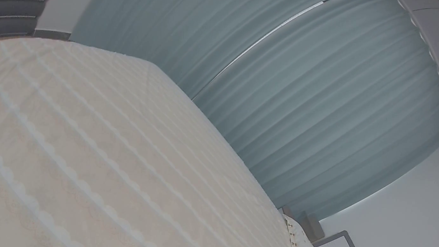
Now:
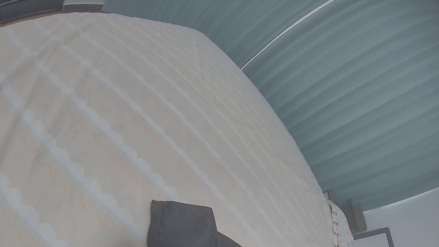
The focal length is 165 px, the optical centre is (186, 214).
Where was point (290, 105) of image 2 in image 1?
[239, 128]
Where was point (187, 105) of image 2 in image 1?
[125, 124]
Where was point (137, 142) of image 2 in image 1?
[68, 153]
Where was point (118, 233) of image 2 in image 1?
[37, 233]
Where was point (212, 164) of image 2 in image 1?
[146, 176]
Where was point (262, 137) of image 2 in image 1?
[205, 155]
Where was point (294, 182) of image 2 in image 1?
[242, 197]
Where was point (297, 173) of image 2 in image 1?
[245, 188]
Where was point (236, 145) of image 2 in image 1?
[175, 160]
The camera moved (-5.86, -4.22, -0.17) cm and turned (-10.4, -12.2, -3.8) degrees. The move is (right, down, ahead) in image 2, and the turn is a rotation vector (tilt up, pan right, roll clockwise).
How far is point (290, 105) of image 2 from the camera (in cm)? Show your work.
Match in image 1: (239, 128)
Lens distortion: too large to triangulate
Depth ≈ 98.9 cm
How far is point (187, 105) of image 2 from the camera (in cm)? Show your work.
Match in image 1: (125, 124)
Lens distortion: too large to triangulate
Depth ≈ 33.4 cm
